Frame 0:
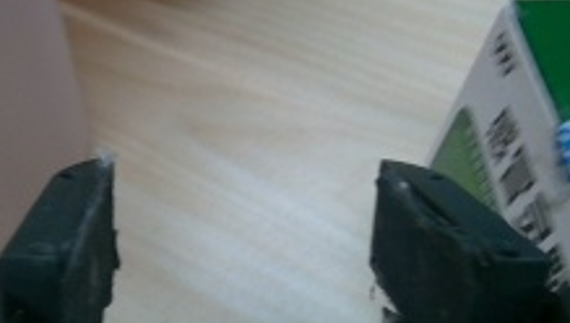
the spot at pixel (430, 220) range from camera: 84 mm
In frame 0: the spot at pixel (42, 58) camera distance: 141 mm
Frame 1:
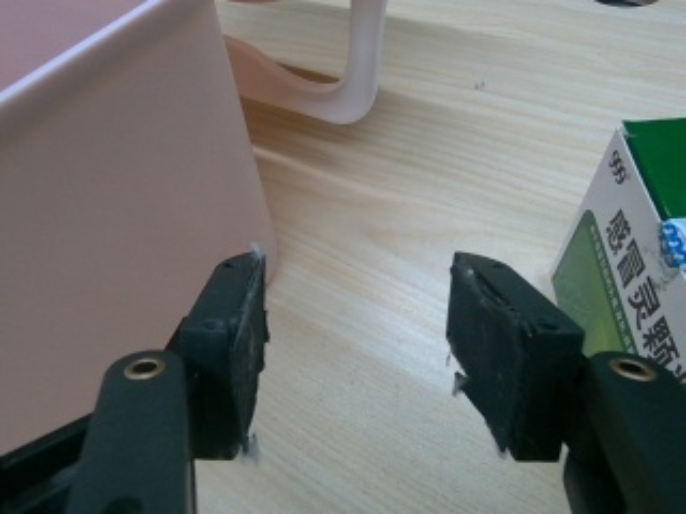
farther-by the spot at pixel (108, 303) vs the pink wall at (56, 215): 26 mm
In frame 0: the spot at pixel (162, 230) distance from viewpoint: 178 mm
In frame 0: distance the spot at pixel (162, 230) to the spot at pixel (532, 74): 111 mm
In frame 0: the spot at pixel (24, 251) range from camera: 66 mm
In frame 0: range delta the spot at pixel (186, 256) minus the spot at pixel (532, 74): 44 mm
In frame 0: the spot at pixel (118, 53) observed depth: 223 mm
